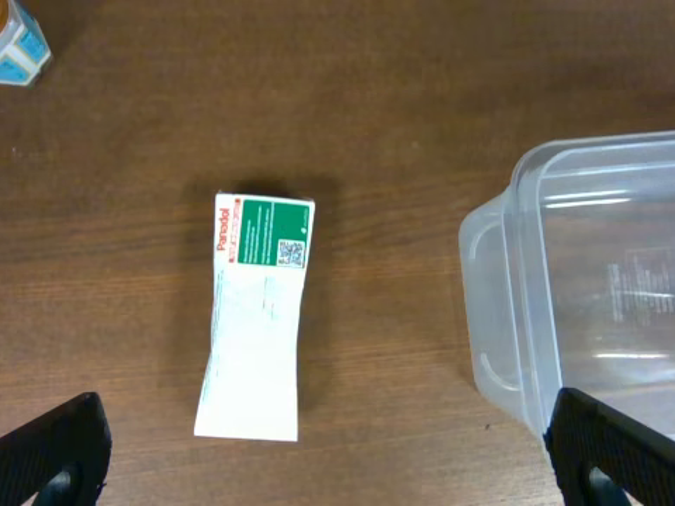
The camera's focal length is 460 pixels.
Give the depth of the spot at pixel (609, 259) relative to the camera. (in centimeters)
27.7 centimeters
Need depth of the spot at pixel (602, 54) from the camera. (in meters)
0.292 meters
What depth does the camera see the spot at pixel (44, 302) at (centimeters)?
24.7 centimeters
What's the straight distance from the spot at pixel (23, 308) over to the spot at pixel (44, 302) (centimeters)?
1.1 centimeters
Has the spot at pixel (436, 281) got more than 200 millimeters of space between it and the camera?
yes
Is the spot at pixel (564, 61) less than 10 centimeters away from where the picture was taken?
no
